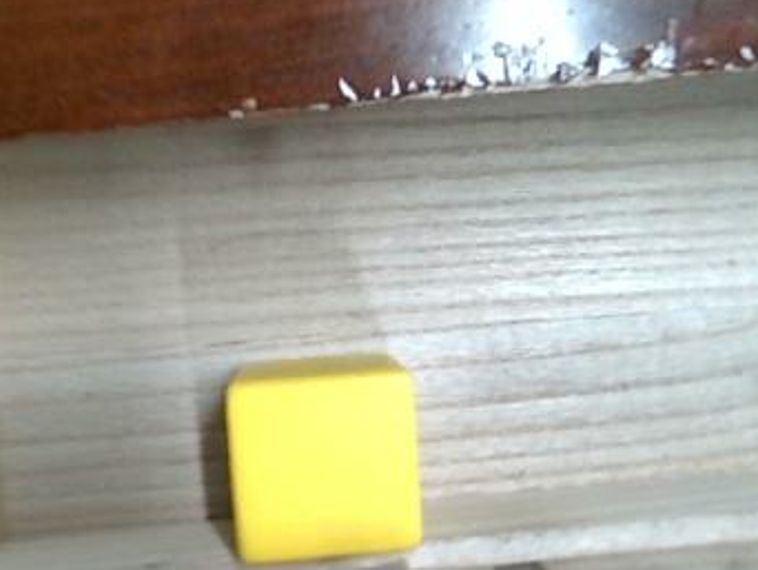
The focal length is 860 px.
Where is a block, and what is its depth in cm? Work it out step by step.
Location: (322, 457)
Endpoints: (226, 466), (420, 451)
Apparent size = √((420 − 226)² + (466 − 451)²) = 195 px
True size ≈ 5.2 cm
Depth = focal length × true size ÷ apparent size = 860 × 5.2 ÷ 195 = 22.9 cm
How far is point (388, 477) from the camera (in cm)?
23.0
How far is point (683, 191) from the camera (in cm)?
27.3
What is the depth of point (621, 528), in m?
0.242
